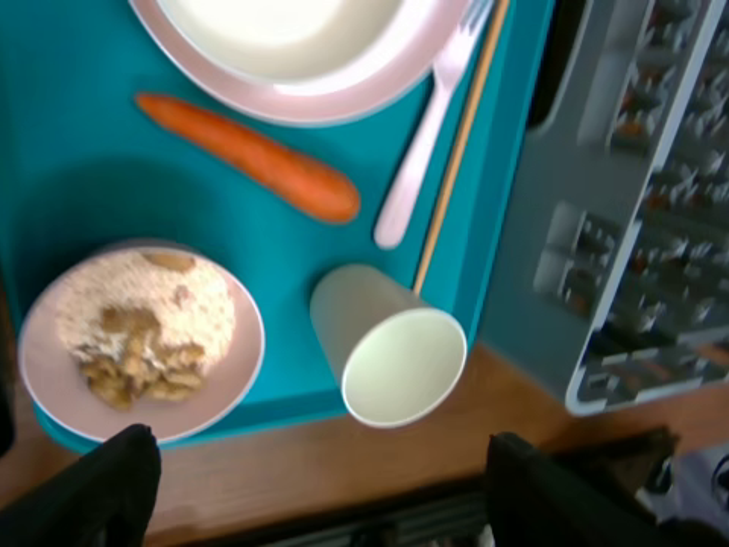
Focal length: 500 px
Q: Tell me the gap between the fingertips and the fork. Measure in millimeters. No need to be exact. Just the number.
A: 256
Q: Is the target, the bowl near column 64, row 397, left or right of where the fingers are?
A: left
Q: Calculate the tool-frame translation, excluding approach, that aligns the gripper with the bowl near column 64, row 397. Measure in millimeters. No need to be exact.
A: 136 left and 99 down
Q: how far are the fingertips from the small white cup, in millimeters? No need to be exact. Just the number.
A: 195
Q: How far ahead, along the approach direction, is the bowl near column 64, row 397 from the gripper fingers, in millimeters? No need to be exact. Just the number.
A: 132
